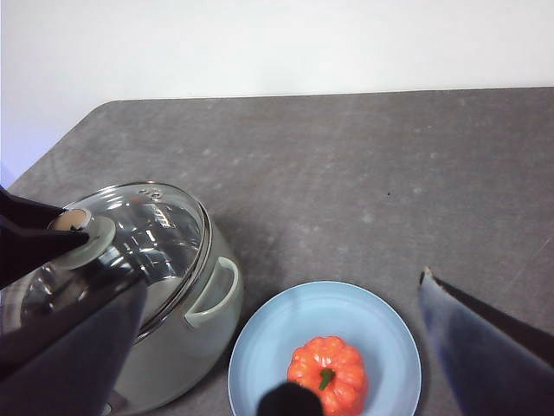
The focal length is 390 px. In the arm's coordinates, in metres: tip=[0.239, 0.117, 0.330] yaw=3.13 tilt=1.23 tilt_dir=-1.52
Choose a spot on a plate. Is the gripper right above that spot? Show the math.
Plate: pixel (260, 347)
Going straight down, the gripper lands: below the image
Error right in the image ≈ -0.080 m
Error up in the image ≈ 0.150 m
Image right, in the arm's axes = (cos(yaw), sin(yaw)) = (cos(3.13), sin(3.13)) = (-1.000, 0.012)
Image up, in the arm's axes = (-sin(yaw), cos(yaw)) = (-0.012, -1.000)
Move = error right · image right + error up · image up = -0.080 · (-1.000, 0.012) + 0.150 · (-0.012, -1.000) = (0.078, -0.151) m
Goal = tip + move = (0.239, 0.117) + (0.078, -0.151) = (0.317, -0.034) m
Length of the move = √(0.078² + (-0.151)²) = 0.170 m
Lined up (within 0.02 m)? 0.170 ≥ 0.02, so no
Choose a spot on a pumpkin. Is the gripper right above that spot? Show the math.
Pumpkin: pixel (329, 365)
Going straight down, the gripper lands: below the image
Error right in the image ≈ 0.000 m
Error up in the image ≈ 0.098 m
Image right, in the arm's axes = (cos(yaw), sin(yaw)) = (cos(3.13), sin(3.13)) = (-1.000, 0.012)
Image up, in the arm's axes = (-sin(yaw), cos(yaw)) = (-0.012, -1.000)
Move = error right · image right + error up · image up = 0.000 · (-1.000, 0.012) + 0.098 · (-0.012, -1.000) = (-0.001, -0.098) m
Goal = tip + move = (0.239, 0.117) + (-0.001, -0.098) = (0.238, 0.019) m
Length of the move = √((-0.001)² + (-0.098)²) = 0.098 m
Lined up (within 0.02 m)? 0.098 ≥ 0.02, so no
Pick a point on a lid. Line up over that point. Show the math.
Lid: pixel (157, 225)
Going straight down, the gripper lands: below the image
Error right in the image ≈ -0.205 m
Error up in the image ≈ 0.285 m
Image right, in the arm's axes = (cos(yaw), sin(yaw)) = (cos(3.13), sin(3.13)) = (-1.000, 0.012)
Image up, in the arm's axes = (-sin(yaw), cos(yaw)) = (-0.012, -1.000)
Move = error right · image right + error up · image up = -0.205 · (-1.000, 0.012) + 0.285 · (-0.012, -1.000) = (0.202, -0.287) m
Goal = tip + move = (0.239, 0.117) + (0.202, -0.287) = (0.441, -0.170) m
Length of the move = √(0.202² + (-0.287)²) = 0.351 m
Lined up before the move (within 0.02 m)? 0.351 ≥ 0.02, so no
